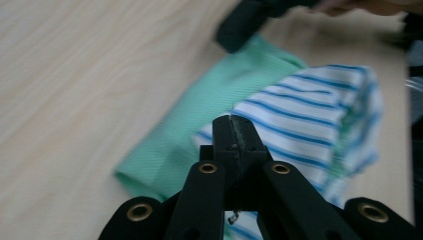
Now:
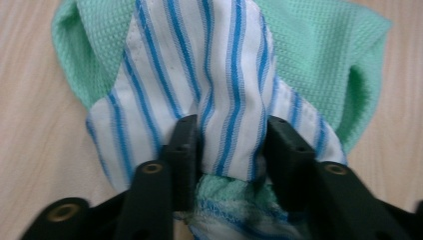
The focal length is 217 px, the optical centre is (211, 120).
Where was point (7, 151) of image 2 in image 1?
[59, 110]
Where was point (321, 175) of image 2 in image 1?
on the gripper
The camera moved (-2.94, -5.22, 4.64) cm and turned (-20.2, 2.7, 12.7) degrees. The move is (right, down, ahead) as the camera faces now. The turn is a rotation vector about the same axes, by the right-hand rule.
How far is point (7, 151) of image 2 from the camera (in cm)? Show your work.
Same point in image 1: (59, 110)
Lens distortion: small
With the camera's turn undone = (59, 110) rotated by (20.2, -2.7, -12.7) degrees = (27, 67)
Disparity in y = 67 − 151 = -84 px
Pixels from centre = 67 − 120 = -53 px
Depth = (focal length × move down − pixels from centre × move ahead) / disparity = (217 × (-5.22) − (-53) × 4.64) / (-84) = (-1132.74 − (-245.92)) / (-84) = -886.82 / (-84) = 10.6 cm
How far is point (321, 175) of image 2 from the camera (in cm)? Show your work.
Same point in image 1: it moves with the camera, so can't triangulate
Estimated depth ≈ 6.3 cm
